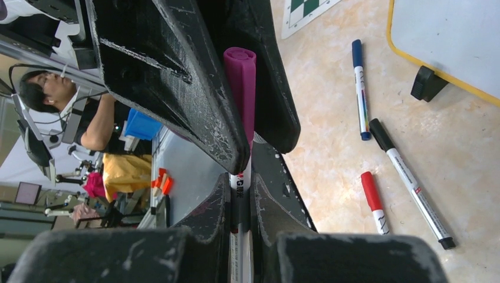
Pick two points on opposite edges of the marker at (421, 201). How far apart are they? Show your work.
Physical size: about 14.0 cm
Endpoints: (371, 121), (451, 248)
Apparent size = sqrt((451 - 371)^2 + (248 - 121)^2) = 150 px
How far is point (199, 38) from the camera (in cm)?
8.3
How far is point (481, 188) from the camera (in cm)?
20.3
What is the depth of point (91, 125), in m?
1.297
